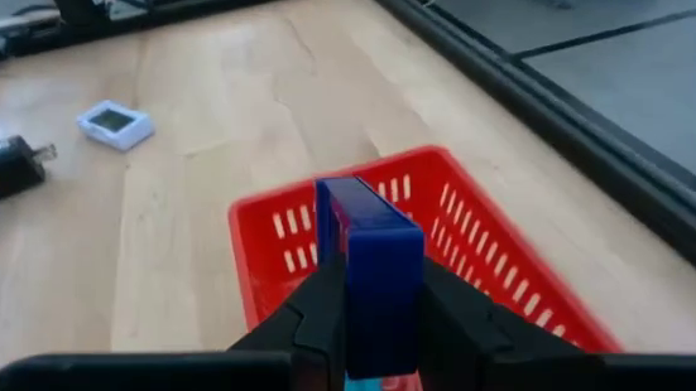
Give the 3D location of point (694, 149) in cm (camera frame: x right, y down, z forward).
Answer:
(126.1, -16.8, 152.2)

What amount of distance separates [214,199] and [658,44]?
2553 millimetres

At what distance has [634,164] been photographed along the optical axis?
0.810 ft

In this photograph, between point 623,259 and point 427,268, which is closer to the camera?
point 427,268

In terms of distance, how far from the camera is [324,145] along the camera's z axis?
313 mm

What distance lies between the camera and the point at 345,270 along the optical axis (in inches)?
3.62

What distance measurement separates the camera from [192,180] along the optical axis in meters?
0.296

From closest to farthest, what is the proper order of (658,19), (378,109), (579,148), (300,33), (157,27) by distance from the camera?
(579,148) → (378,109) → (300,33) → (157,27) → (658,19)

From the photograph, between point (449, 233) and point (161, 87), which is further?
point (161, 87)

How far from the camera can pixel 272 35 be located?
0.471 metres

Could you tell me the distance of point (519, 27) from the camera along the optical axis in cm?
235.6

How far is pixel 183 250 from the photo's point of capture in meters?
0.249

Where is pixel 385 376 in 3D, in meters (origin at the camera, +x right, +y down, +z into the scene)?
(0.008, 0.039, 0.087)

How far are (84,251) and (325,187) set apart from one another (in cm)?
20.9

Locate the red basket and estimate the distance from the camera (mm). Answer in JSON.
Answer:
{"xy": [483, 254], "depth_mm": 188}

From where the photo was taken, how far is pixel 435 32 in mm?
408

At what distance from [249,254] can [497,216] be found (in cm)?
10.8

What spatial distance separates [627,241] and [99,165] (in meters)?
0.369
